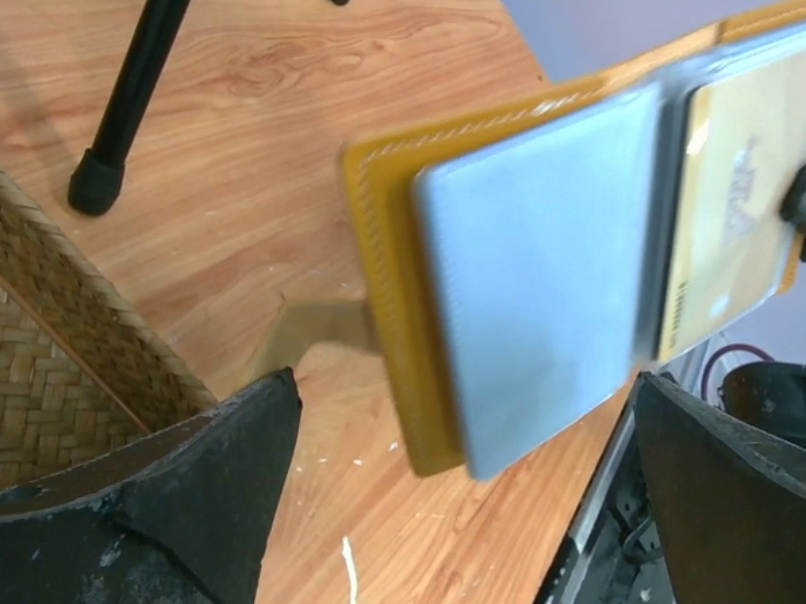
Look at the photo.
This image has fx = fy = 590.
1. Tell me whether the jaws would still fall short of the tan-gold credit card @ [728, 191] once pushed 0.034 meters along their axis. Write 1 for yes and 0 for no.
1
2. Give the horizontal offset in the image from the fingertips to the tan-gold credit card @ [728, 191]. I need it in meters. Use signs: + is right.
+0.070
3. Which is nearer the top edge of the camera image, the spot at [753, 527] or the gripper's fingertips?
the gripper's fingertips
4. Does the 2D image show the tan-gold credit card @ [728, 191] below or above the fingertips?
above
